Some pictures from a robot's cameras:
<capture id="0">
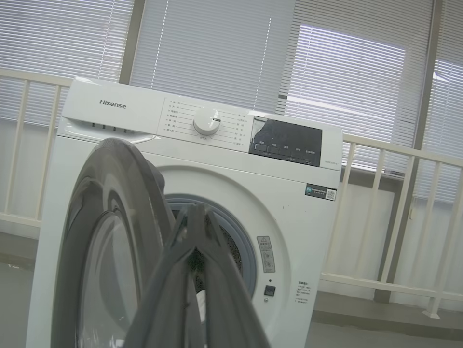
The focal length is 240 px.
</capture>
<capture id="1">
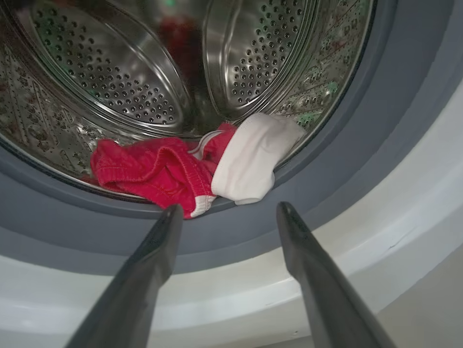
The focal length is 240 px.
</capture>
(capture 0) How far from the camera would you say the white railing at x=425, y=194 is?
around 4.7 feet

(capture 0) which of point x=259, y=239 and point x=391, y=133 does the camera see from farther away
point x=391, y=133

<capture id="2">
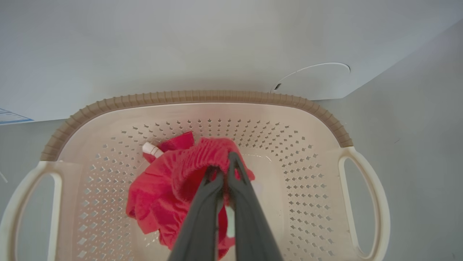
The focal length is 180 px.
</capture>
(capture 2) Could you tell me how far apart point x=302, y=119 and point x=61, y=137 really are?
around 0.8 feet

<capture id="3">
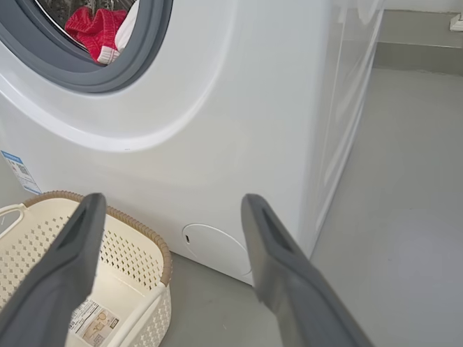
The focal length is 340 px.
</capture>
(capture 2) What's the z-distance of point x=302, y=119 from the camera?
around 0.7 feet

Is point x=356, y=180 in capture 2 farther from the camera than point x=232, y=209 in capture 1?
yep

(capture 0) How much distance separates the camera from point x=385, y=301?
around 4.8 feet

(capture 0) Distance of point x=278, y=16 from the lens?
around 4.4 feet

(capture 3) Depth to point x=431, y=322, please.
around 1.7 feet

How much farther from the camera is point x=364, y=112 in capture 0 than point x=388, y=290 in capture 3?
2.9 feet

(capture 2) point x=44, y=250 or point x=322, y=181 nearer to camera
point x=322, y=181

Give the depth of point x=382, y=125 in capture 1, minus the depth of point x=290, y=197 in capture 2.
-0.2 feet

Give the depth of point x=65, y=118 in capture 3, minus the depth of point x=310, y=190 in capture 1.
0.9 feet

